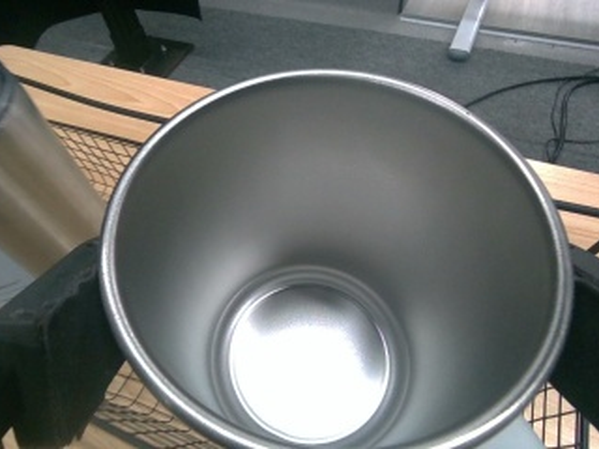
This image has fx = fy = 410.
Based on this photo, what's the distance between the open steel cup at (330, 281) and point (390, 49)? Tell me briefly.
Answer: Around 155.7 cm.
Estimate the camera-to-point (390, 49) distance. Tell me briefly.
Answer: The camera is 149.6 cm from point (390, 49).
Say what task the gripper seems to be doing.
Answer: Gripping or picking up a cup
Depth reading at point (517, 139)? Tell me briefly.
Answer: Its depth is about 122.9 cm.
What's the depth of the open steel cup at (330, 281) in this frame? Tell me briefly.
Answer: Roughly 12.2 cm.
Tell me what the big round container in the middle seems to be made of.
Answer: It seems to be made of smooth, shiny metal, probably stainless steel.
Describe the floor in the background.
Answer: Grey, carpet-like floor
